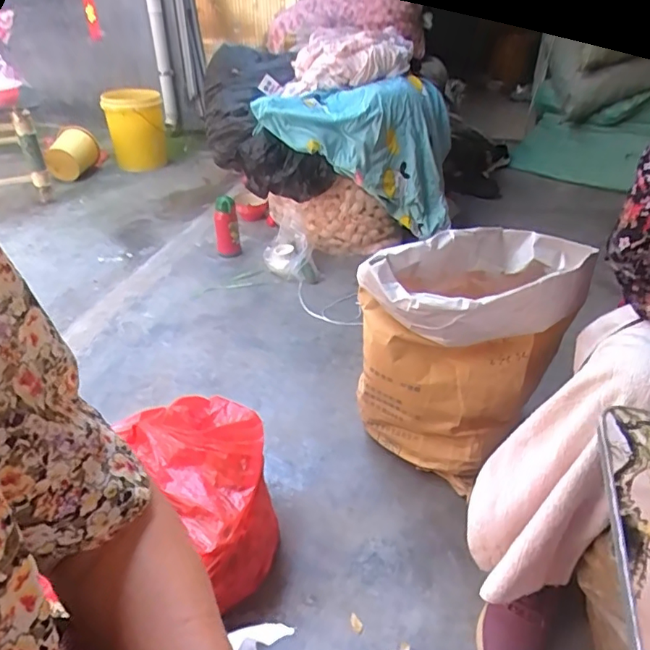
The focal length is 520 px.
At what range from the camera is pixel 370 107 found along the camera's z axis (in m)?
1.351

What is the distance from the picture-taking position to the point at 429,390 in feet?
2.928

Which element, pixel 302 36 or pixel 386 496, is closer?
pixel 386 496

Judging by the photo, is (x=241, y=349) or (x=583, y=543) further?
(x=241, y=349)

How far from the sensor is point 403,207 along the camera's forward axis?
1589 millimetres

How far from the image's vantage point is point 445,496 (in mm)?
1000

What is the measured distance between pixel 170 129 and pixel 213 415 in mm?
1989

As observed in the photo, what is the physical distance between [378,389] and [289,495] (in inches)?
10.87

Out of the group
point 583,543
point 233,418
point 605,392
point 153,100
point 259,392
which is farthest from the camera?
point 153,100

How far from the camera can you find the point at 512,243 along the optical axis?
932 mm

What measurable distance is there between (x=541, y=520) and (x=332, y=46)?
123.0cm

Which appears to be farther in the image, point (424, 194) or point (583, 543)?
point (424, 194)

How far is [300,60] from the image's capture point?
56.79 inches

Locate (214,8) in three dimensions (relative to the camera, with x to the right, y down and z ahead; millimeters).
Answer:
(-445, -1276, 2079)

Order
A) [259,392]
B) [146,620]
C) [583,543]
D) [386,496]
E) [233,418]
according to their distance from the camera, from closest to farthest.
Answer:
[146,620] → [583,543] → [233,418] → [386,496] → [259,392]

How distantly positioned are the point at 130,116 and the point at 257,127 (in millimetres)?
938

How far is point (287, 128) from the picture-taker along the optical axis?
1.366m

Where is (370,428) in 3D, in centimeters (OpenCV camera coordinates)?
(9.2, 21.0, 104.8)

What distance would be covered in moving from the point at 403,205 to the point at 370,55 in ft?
1.419

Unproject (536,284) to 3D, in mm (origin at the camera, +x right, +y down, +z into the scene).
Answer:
(336, -65, 818)

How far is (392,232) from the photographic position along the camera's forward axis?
5.580 ft

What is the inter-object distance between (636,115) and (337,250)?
142.9cm

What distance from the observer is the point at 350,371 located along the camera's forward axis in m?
1.271
